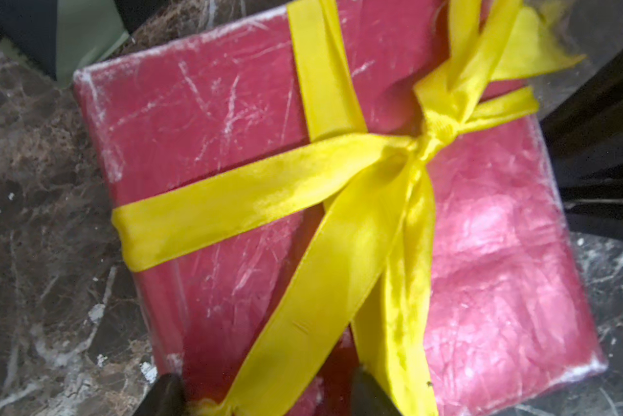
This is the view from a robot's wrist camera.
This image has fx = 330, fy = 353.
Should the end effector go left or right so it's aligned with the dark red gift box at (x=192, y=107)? Left, as far as I can tell.
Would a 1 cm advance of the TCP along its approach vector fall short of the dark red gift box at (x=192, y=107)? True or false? True
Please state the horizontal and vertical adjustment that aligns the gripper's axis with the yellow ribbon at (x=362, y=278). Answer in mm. Move the gripper 25 mm to the right and 33 mm up.
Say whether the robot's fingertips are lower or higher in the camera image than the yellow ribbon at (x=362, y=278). In the camera image, the robot's fingertips appear lower than the yellow ribbon at (x=362, y=278).
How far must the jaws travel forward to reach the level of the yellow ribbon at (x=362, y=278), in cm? Something like 0.6 cm.
